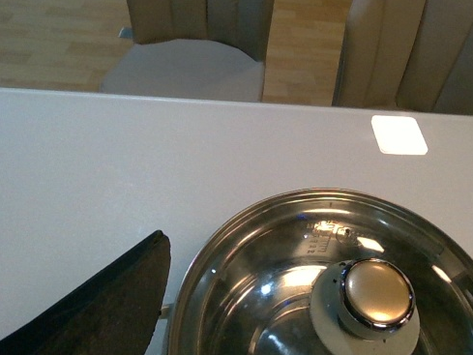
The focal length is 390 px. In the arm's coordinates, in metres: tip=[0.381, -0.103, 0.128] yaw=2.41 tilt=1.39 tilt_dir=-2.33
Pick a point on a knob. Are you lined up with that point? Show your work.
Knob: pixel (375, 293)
Spot straight below the gripper: below the image
Gap right in the image ≈ 0.055 m
Gap up in the image ≈ 0.056 m
Image right, in the arm's axes = (cos(yaw), sin(yaw)) = (cos(2.41), sin(2.41)) = (-0.744, 0.668)
Image up, in the arm's axes = (-sin(yaw), cos(yaw)) = (-0.668, -0.744)
Move = gap right · image right + gap up · image up = 0.055 · (-0.744, 0.668) + 0.056 · (-0.668, -0.744) = (-0.078, -0.005) m
Target = tip + move = (0.381, -0.103) + (-0.078, -0.005) = (0.303, -0.108) m
Length of the move = √((-0.078)² + (-0.005)²) = 0.078 m
Lined up (within 0.02 m)? 0.078 ≥ 0.02, so no
